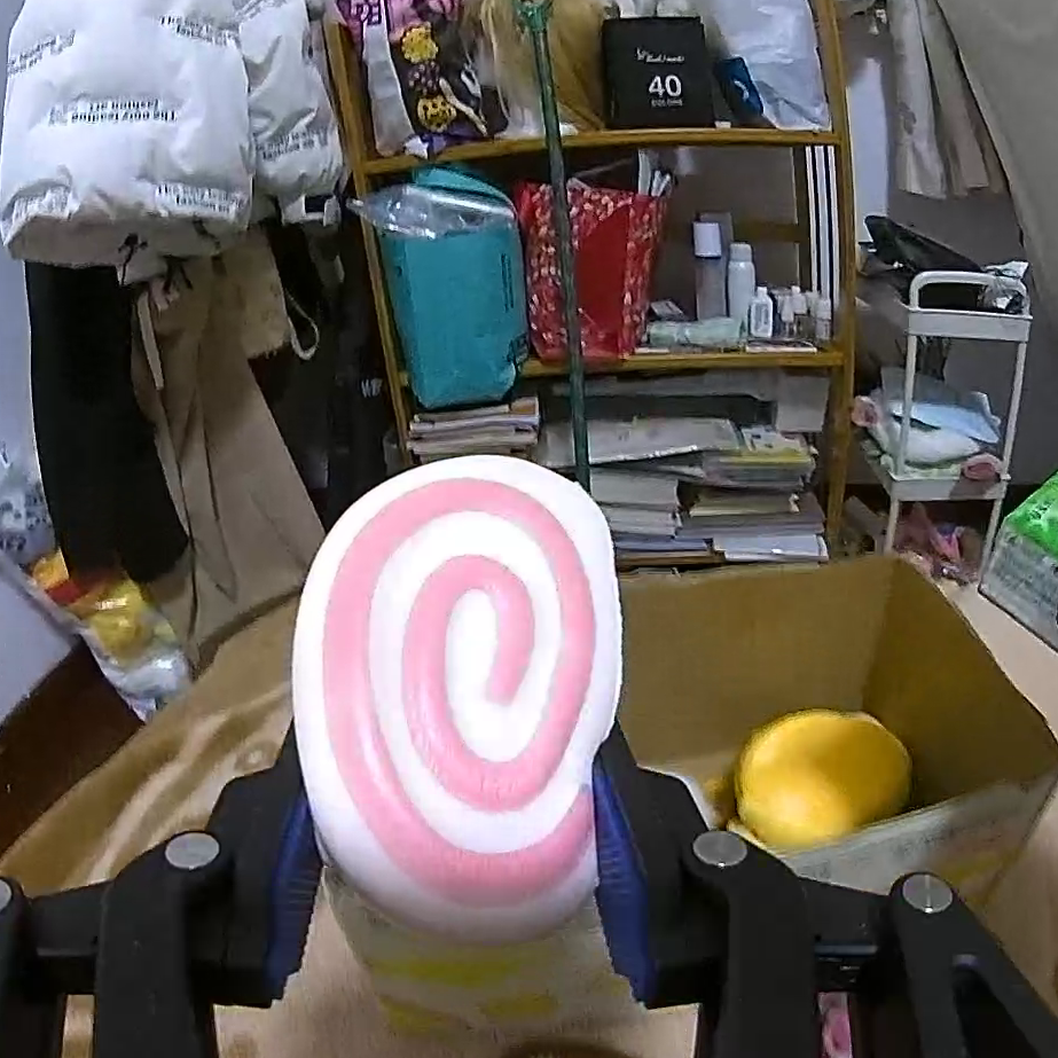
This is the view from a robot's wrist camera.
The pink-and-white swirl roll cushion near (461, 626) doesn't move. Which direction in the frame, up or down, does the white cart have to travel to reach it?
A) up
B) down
B)
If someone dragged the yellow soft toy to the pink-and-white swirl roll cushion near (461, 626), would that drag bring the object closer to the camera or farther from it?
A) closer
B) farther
A)
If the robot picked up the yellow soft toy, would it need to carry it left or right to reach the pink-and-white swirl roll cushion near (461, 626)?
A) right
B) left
B)
